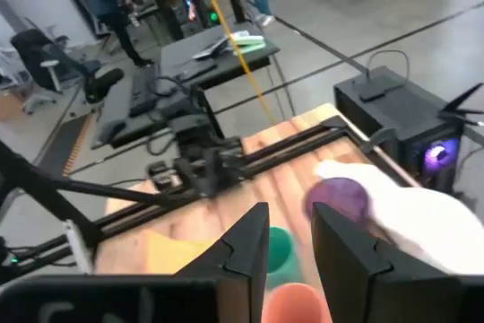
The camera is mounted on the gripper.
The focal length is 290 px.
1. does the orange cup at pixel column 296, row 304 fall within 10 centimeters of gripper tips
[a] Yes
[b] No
[b] No
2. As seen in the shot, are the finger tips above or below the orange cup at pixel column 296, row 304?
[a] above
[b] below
[a] above
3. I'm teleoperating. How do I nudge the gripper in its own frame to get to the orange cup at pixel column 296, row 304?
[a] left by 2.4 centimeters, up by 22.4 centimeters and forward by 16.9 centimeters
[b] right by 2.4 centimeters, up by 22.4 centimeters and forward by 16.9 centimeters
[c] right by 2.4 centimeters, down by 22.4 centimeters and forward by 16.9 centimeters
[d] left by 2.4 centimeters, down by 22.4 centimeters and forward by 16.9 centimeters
[c] right by 2.4 centimeters, down by 22.4 centimeters and forward by 16.9 centimeters
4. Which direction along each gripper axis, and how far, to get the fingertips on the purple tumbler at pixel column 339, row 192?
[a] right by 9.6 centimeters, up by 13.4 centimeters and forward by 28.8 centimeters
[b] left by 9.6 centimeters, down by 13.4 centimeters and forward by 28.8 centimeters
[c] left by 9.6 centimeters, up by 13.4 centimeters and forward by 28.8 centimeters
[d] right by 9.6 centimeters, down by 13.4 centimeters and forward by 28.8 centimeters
[d] right by 9.6 centimeters, down by 13.4 centimeters and forward by 28.8 centimeters
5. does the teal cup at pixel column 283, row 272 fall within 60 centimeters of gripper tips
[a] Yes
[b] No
[a] Yes
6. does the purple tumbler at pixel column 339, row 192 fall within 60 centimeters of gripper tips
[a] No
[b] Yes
[b] Yes
